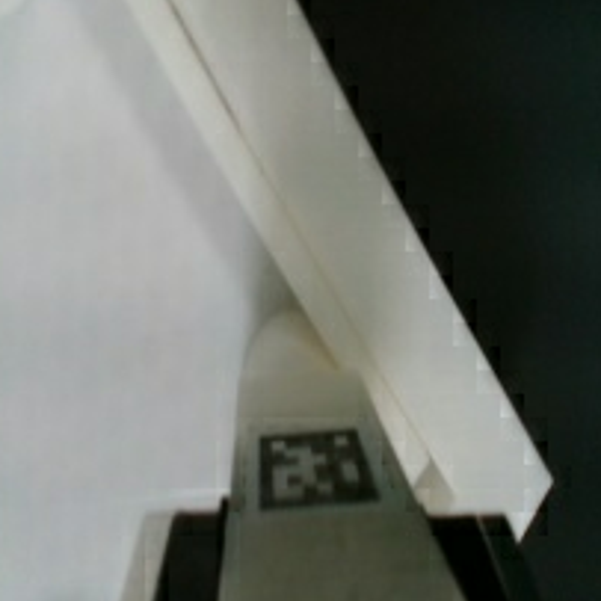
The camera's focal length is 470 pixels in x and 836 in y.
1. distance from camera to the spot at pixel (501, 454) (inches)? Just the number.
5.0
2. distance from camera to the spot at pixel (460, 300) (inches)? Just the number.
5.9
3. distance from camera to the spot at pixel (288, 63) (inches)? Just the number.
4.2
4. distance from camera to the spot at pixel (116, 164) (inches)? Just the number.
5.3
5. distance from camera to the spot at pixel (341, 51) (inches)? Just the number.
5.3
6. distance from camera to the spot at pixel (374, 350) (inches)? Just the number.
4.7
